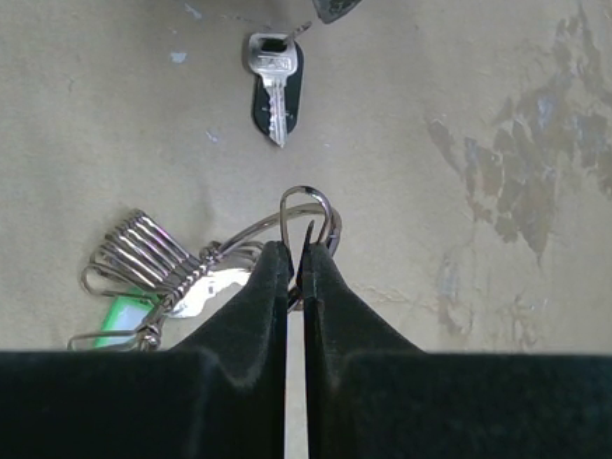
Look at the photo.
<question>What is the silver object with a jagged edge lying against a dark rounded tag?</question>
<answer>It is a metal key.</answer>
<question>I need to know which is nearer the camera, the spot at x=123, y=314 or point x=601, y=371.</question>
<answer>That would be point x=601, y=371.</answer>
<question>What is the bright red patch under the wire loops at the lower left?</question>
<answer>That patch is green, not red.</answer>
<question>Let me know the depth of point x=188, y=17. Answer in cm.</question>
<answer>Depth: 23.5 cm.</answer>
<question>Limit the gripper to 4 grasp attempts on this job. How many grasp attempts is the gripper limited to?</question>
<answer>4 attempts</answer>
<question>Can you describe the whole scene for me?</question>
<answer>A camera looks down past two dark gripper fingers at a worn, pale surface with peeling brownish patches on the right. A silver key with a dark tag lies near the top, and a bent metal wire object with several loops lies at the lower left, partly over something green and white. The fingertips are at one end of the wire object.</answer>
